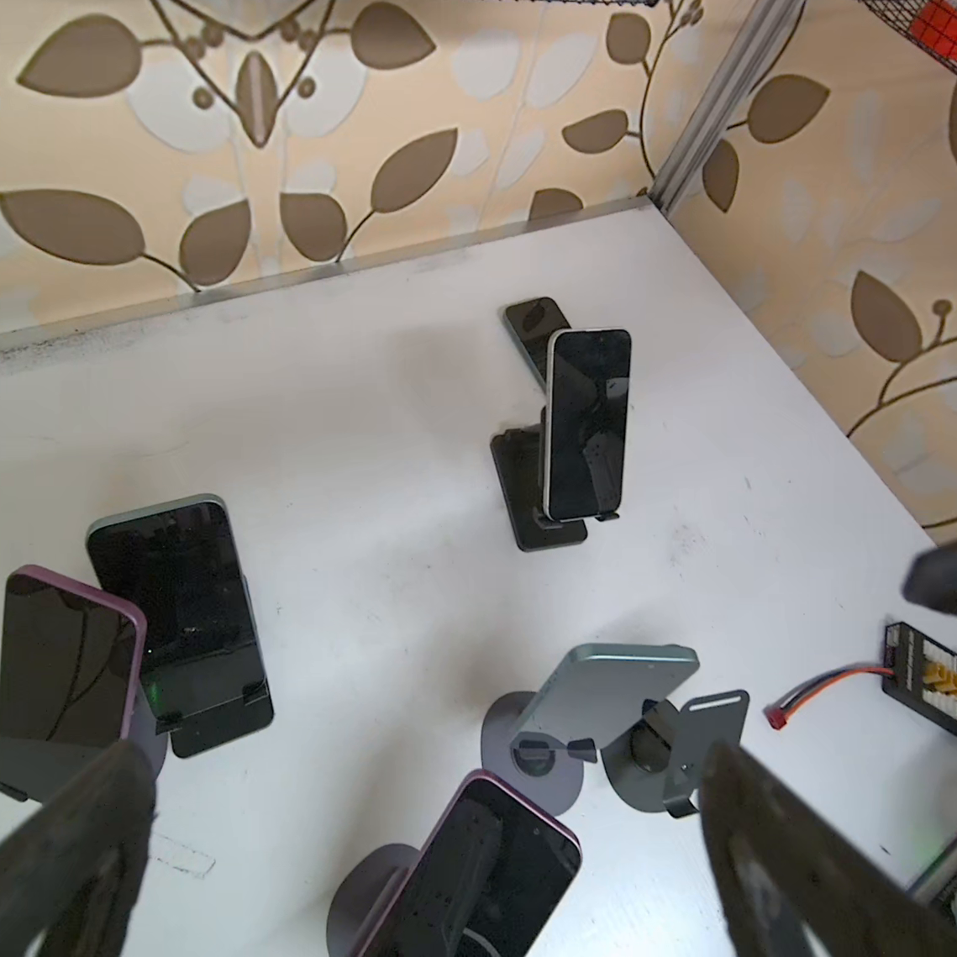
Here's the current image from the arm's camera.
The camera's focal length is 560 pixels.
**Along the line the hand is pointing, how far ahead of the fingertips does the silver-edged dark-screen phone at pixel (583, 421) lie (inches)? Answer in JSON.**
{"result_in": 13.7}

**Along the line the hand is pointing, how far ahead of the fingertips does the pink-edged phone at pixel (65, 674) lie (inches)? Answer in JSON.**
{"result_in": 5.8}

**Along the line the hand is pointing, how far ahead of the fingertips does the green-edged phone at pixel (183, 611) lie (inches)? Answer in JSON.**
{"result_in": 7.5}

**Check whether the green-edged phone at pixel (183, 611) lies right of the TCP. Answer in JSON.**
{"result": false}

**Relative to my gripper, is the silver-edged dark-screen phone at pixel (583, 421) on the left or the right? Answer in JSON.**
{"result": "right"}

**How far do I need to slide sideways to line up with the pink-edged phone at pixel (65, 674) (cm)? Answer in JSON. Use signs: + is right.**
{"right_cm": -18.8}

